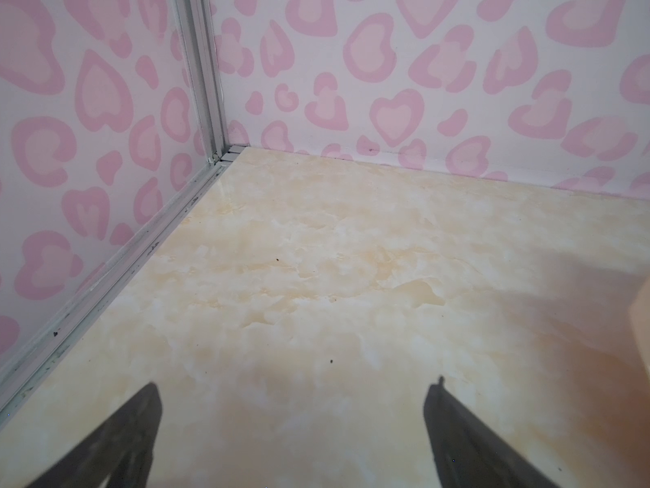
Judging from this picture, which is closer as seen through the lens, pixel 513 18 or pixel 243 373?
pixel 243 373

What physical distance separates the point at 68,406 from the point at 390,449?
0.21 metres

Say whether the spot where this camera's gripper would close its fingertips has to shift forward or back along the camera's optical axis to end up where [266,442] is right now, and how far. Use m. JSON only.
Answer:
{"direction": "forward", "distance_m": 0.072}

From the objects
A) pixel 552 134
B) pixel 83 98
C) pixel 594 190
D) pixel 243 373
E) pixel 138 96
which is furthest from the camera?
pixel 594 190

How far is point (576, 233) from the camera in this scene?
338 millimetres

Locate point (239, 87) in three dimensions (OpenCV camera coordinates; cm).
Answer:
(-13.8, -23.4, 42.2)

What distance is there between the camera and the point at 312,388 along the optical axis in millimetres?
191

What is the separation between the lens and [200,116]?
422 millimetres

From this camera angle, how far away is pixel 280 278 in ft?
0.84

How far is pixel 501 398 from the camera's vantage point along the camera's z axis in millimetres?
202

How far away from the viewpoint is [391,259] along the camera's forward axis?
0.29m

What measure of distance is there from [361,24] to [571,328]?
37.4 centimetres

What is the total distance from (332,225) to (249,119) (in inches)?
10.34

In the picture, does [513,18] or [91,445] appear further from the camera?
[513,18]

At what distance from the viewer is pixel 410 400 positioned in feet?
0.64

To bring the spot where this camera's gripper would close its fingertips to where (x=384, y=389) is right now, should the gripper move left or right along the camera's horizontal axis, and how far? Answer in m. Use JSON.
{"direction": "right", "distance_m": 0.053}

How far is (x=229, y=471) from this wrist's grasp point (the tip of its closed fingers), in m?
0.10

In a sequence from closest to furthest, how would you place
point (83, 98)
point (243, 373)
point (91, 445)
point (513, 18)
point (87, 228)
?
point (91, 445) < point (243, 373) < point (83, 98) < point (87, 228) < point (513, 18)

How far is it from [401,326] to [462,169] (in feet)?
1.01

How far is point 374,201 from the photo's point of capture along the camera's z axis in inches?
13.96

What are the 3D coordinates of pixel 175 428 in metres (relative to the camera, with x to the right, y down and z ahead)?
(-0.095, 0.110, 0.163)

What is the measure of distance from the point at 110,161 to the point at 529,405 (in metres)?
0.43

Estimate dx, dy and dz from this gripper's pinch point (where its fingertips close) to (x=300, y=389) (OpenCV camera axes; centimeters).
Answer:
(-0.5, 4.4, 9.6)

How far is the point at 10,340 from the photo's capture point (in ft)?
0.69

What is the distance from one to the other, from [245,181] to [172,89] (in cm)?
16.3

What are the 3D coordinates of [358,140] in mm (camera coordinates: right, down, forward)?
(50, -153, 444)

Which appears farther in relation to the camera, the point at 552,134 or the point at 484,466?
the point at 552,134
